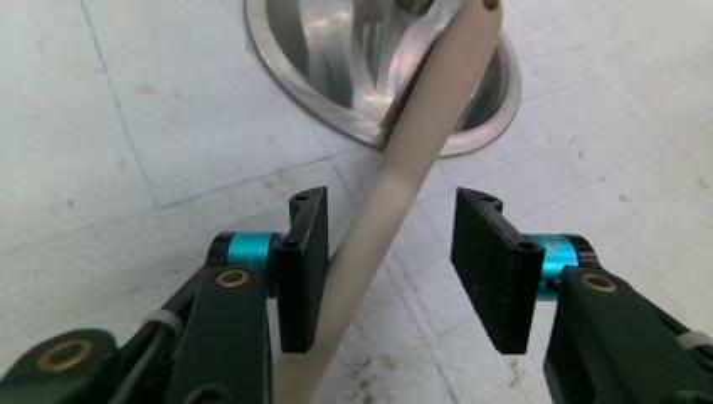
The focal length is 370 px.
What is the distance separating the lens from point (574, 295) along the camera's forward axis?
6.4cm

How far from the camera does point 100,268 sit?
0.10 meters

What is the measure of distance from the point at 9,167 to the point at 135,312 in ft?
0.19

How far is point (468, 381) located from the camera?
126 millimetres

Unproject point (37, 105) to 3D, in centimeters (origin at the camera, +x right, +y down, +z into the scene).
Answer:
(-10.5, -3.2, 11.9)

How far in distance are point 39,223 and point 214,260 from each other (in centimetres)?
6.9

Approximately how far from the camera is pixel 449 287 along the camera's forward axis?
139mm

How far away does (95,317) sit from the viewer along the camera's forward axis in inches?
3.95

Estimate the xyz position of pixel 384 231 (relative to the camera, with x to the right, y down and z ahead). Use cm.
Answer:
(0.8, 0.9, 10.6)

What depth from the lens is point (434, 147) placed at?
0.12 meters

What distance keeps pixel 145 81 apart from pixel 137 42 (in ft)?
0.06

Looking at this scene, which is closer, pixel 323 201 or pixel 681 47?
pixel 323 201

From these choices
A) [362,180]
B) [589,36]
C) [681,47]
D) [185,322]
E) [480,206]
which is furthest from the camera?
[681,47]

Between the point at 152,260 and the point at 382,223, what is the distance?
7.1cm

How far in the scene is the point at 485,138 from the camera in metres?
0.17

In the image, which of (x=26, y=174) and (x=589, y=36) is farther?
(x=589, y=36)

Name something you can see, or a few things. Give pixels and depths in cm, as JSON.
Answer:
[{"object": "handle", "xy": [421, 160], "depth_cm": 12.0}]

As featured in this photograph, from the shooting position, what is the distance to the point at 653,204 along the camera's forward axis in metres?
0.20
